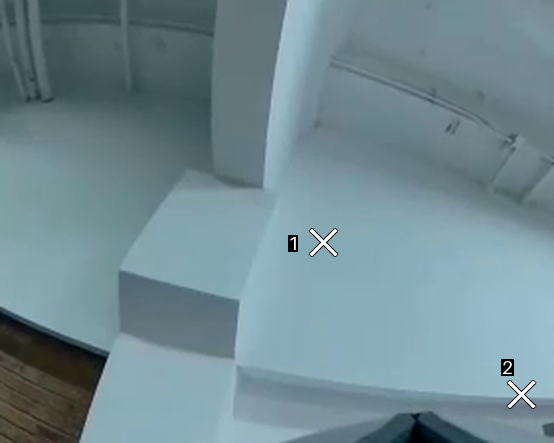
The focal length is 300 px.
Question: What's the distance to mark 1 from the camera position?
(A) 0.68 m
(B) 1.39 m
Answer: B

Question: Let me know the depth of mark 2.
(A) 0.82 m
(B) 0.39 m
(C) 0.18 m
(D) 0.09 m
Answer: A

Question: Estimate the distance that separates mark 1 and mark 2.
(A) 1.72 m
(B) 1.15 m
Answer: B

